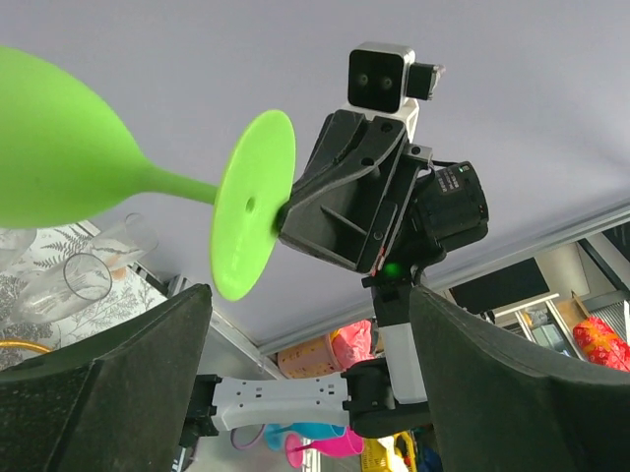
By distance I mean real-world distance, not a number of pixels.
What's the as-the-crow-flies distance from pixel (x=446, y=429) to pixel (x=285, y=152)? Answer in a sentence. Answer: A straight line from pixel (x=446, y=429) to pixel (x=285, y=152) would be 0.116m long.
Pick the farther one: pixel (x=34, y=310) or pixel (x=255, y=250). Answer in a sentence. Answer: In terms of distance to the camera, between pixel (x=34, y=310) and pixel (x=255, y=250) the larger belongs to pixel (x=34, y=310).
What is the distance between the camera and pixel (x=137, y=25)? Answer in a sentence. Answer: Relative to the camera, pixel (x=137, y=25) sits at a depth of 0.519m.
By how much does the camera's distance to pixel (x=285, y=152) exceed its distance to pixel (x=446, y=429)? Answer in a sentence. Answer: How much farther pixel (x=285, y=152) is than pixel (x=446, y=429) from the camera: 0.054m.
